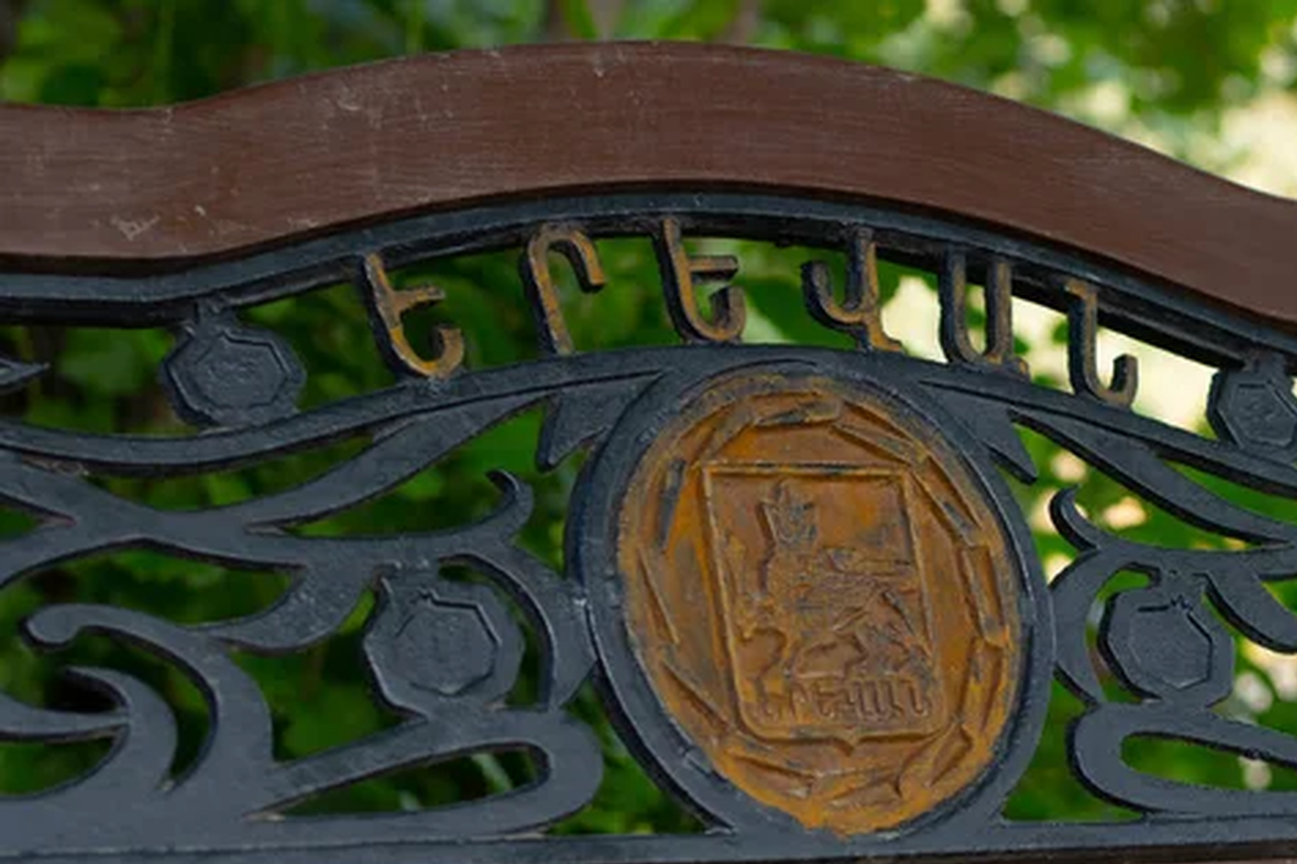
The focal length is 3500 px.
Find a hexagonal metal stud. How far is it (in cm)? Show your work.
Pixel: (442, 643)
Edge pixels: (366, 634), (522, 654)
Size in pixels = √((522 − 366)² + (654 − 634)²) = 157 px
Physical size ≈ 4.9 cm
Depth = focal length × physical size / size in pixels = 3500 × 4.9 / 157 = 109.2 cm
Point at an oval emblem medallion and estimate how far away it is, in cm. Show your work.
Pixel: (821, 599)
Edge pixels: (706, 390), (936, 802)
Size in pixels = √((936 − 706)² + (802 − 390)²) = 472 px
Physical size ≈ 15.2 cm
Depth = focal length × physical size / size in pixels = 3500 × 15.2 / 472 = 112.7 cm
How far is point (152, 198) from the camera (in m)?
1.09
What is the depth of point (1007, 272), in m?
1.21
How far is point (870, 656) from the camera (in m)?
1.13
